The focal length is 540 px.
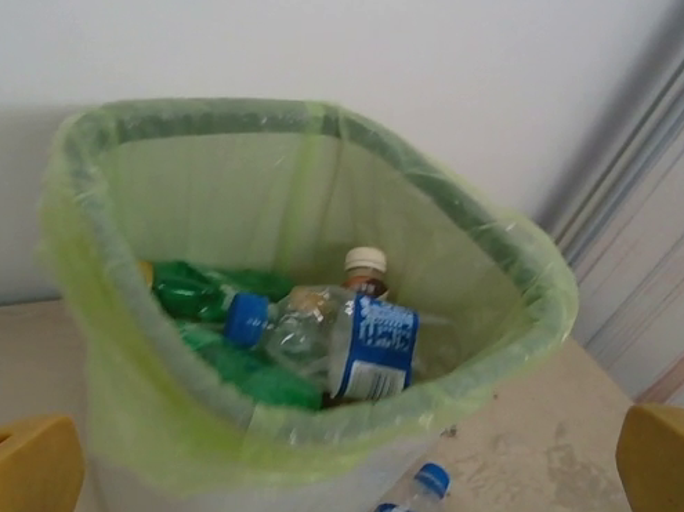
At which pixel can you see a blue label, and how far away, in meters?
(358,344), 0.328 meters

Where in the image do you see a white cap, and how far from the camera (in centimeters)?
(366, 260), 42.0 centimeters

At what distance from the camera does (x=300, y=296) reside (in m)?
0.340

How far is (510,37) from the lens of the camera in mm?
630

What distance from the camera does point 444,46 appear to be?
1.949 ft

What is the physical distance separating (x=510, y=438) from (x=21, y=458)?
628 mm

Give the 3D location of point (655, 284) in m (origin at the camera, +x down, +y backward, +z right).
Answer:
(0.042, -0.778, 0.454)

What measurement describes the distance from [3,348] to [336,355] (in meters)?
0.370

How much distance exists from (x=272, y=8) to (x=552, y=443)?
56.9 cm

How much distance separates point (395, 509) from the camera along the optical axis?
1.510ft

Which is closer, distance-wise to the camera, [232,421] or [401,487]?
[232,421]

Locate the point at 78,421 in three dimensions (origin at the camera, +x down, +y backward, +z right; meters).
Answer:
(0.148, -0.482, -0.236)

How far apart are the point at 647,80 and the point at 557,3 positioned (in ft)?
0.763

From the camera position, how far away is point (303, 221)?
0.464 meters

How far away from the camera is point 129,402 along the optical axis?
0.203m

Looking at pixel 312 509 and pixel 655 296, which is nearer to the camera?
pixel 312 509

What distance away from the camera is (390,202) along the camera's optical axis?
16.33 inches

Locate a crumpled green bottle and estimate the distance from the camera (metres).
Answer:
(201, 290), 0.384 metres

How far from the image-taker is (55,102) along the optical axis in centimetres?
45.5

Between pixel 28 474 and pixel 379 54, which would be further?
pixel 379 54
